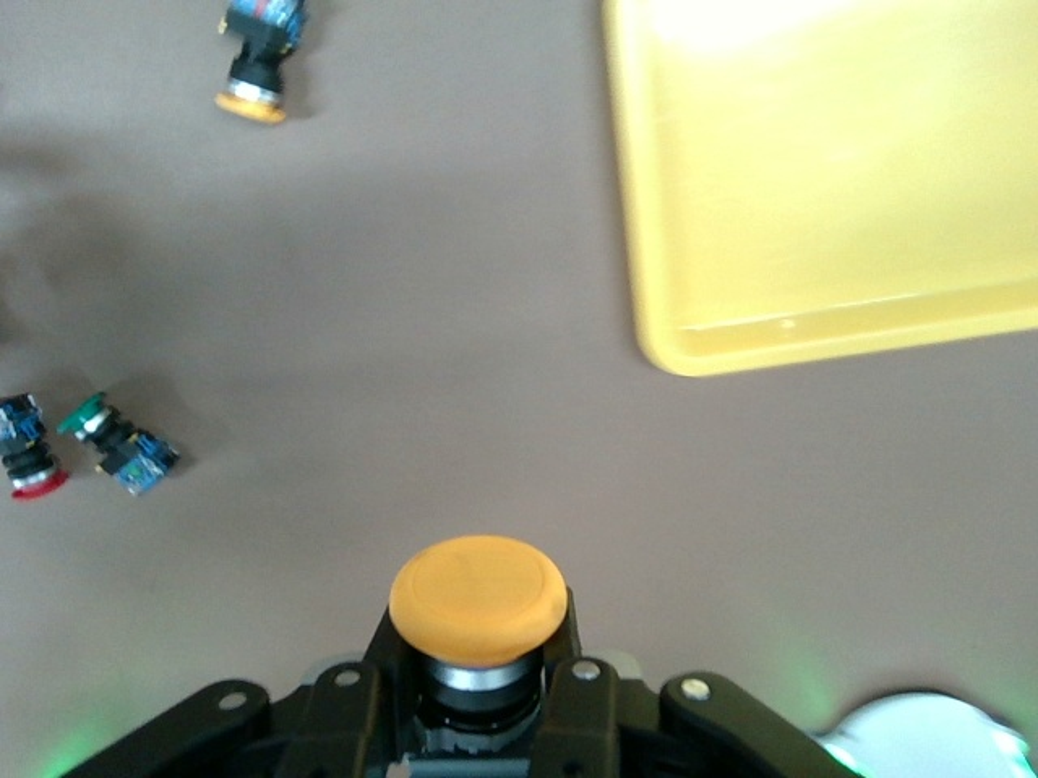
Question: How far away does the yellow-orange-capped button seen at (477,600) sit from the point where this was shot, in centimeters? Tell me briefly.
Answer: The yellow-orange-capped button seen at (477,600) sits about 12.8 cm away.

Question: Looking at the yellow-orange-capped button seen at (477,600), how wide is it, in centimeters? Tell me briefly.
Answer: 3.8 cm, roughly.

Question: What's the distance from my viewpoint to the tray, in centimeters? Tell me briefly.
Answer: The camera is 39.2 cm from the tray.

